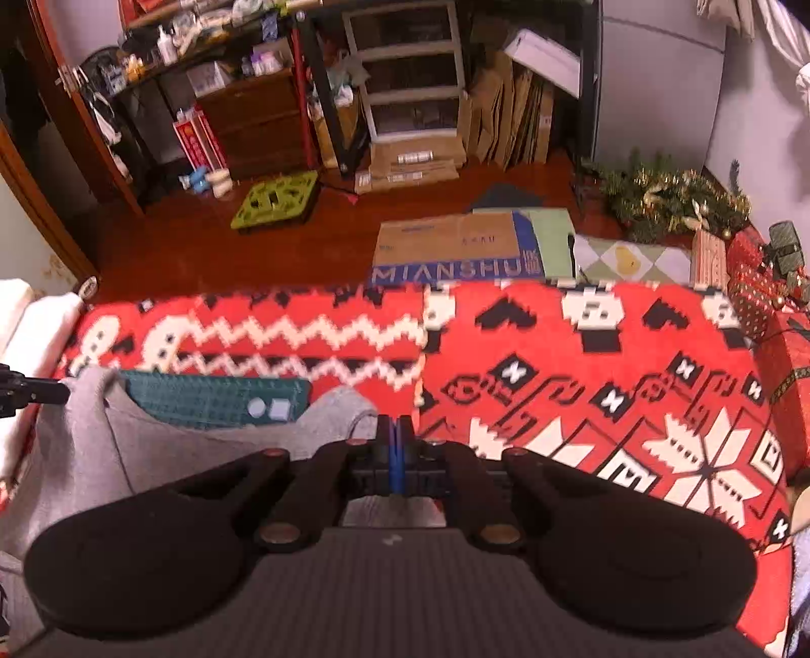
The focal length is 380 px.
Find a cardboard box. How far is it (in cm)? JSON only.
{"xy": [482, 245], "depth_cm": 100.7}
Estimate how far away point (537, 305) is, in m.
0.259
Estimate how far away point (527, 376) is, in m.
0.228
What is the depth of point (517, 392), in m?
0.223
